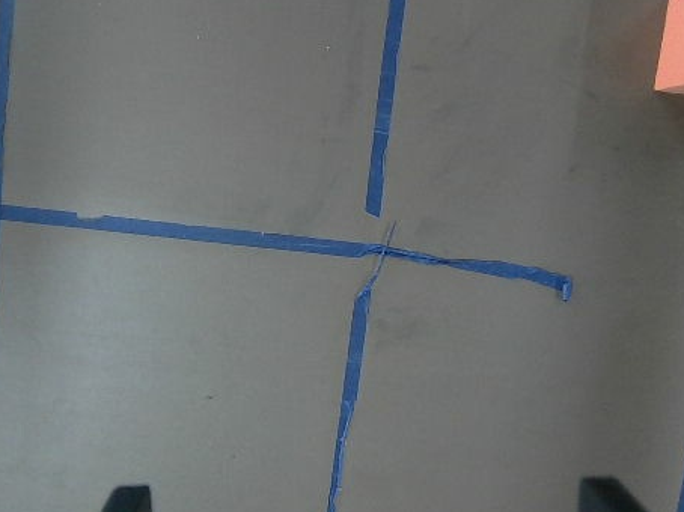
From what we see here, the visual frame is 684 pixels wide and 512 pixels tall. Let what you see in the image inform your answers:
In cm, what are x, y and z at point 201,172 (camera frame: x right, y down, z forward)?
(-9.0, -5.4, 44.4)

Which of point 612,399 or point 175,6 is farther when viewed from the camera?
point 612,399

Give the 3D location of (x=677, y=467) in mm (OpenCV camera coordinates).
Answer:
(226, 143, 485)

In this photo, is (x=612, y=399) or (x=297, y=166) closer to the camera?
(x=297, y=166)

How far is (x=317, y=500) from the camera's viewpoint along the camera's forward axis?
1.561ft

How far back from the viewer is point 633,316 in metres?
0.470

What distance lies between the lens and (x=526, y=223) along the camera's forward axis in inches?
18.04

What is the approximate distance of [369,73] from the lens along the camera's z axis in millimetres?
441

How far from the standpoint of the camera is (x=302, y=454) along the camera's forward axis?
0.471m

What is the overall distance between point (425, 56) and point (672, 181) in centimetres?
17.9

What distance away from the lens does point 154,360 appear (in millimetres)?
458

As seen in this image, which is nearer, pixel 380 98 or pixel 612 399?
pixel 380 98

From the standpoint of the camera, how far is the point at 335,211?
1.480ft

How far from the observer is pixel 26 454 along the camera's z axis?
0.462m

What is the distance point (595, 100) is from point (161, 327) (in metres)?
0.315

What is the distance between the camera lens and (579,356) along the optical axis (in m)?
0.472

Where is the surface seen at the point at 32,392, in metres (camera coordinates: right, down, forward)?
(-0.206, 0.091, 0.457)

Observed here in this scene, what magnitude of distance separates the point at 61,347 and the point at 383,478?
232 millimetres

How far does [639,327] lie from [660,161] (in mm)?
109

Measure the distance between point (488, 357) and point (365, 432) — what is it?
96 mm

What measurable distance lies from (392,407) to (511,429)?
0.081 m
